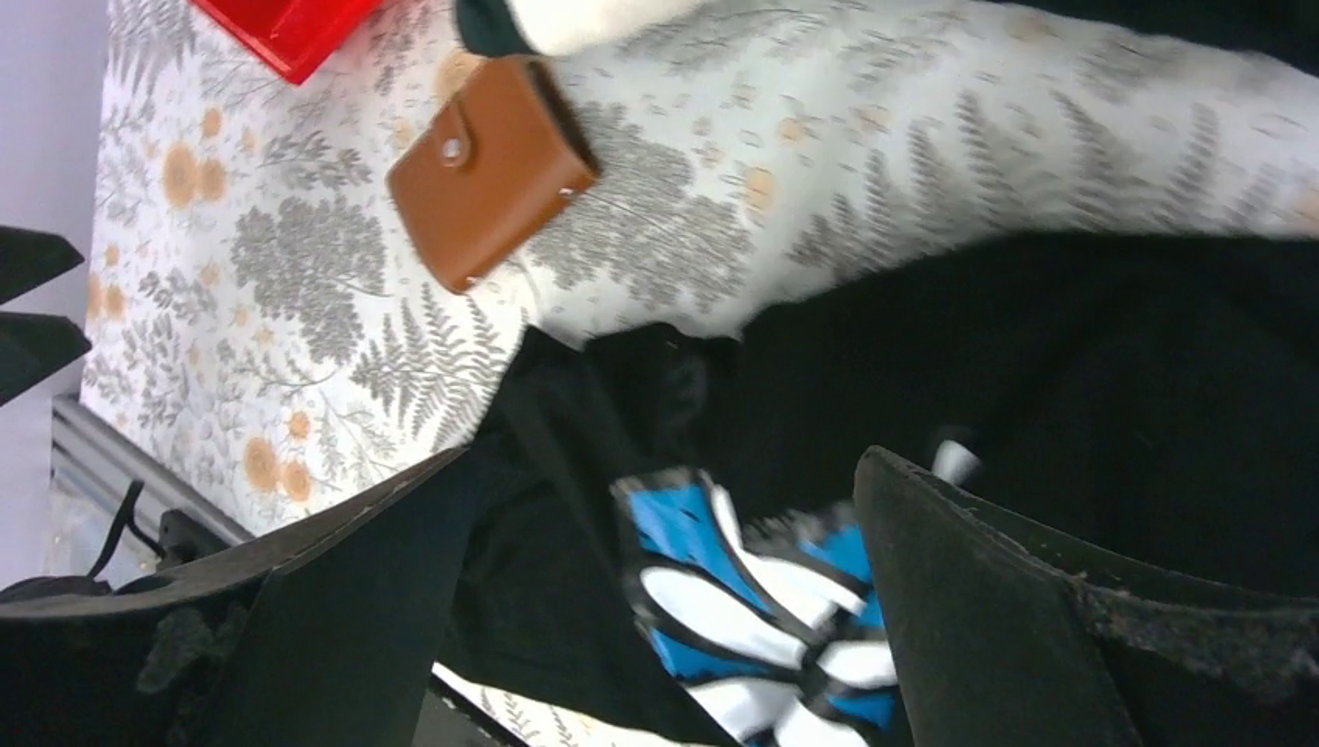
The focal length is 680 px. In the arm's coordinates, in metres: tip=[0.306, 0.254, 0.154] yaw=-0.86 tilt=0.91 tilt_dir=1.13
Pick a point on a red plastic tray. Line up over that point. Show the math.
Red plastic tray: pixel (304, 39)
Going straight down, the gripper lands at: (797, 415)
Gap right in the image ≈ -0.276 m
Gap up in the image ≈ 0.189 m
Image right, in the arm's axes = (cos(yaw), sin(yaw)) = (cos(-0.86), sin(-0.86)) = (0.652, -0.758)
Image up, in the arm's axes = (-sin(yaw), cos(yaw)) = (0.758, 0.652)
Move = gap right × image right + gap up × image up = -0.276 × (0.652, -0.758) + 0.189 × (0.758, 0.652) = (-0.037, 0.332) m
New position = tip + move = (0.306, 0.254) + (-0.037, 0.332) = (0.269, 0.586) m
Length of the move = √((-0.037)² + 0.332²) = 0.334 m
Lined up before the move (within 0.02 m)? 0.334 ≥ 0.02, so no
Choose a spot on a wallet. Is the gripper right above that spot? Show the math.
Wallet: pixel (496, 167)
Going straight down, the gripper lands at: (797, 415)
Gap right in the image ≈ -0.155 m
Gap up in the image ≈ 0.108 m
Image right, in the arm's axes = (cos(yaw), sin(yaw)) = (cos(-0.86), sin(-0.86)) = (0.652, -0.758)
Image up, in the arm's axes = (-sin(yaw), cos(yaw)) = (0.758, 0.652)
Move = gap right × image right + gap up × image up = -0.155 × (0.652, -0.758) + 0.108 × (0.758, 0.652) = (-0.019, 0.188) m
New position = tip + move = (0.306, 0.254) + (-0.019, 0.188) = (0.287, 0.442) m
Length of the move = √((-0.019)² + 0.188²) = 0.189 m
Lined up (within 0.02 m)? 0.189 ≥ 0.02, so no
